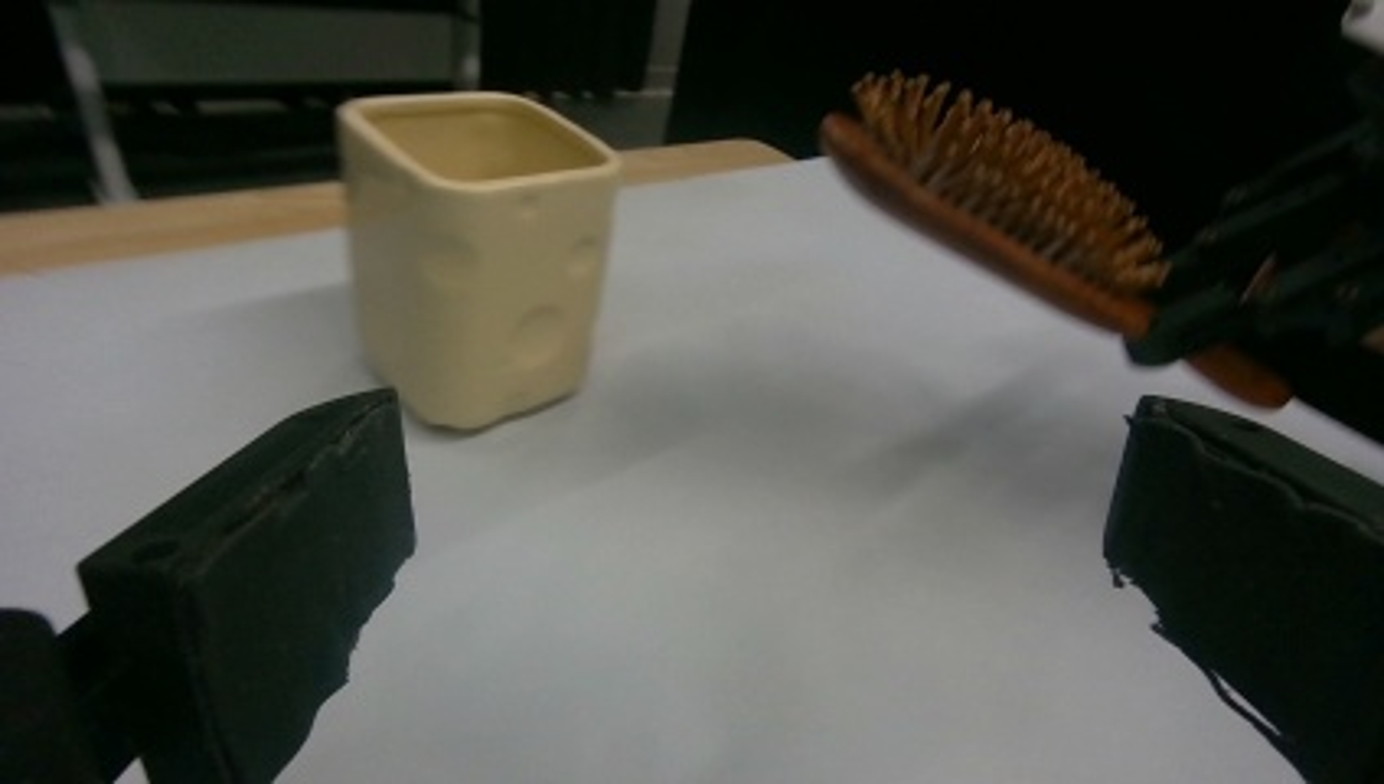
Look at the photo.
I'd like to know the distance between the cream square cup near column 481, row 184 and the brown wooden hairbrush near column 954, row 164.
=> approx. 16.6 cm
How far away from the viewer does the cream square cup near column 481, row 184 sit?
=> approx. 22.5 cm
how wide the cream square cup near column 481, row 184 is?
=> approx. 9.8 cm
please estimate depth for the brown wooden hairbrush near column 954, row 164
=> approx. 25.5 cm
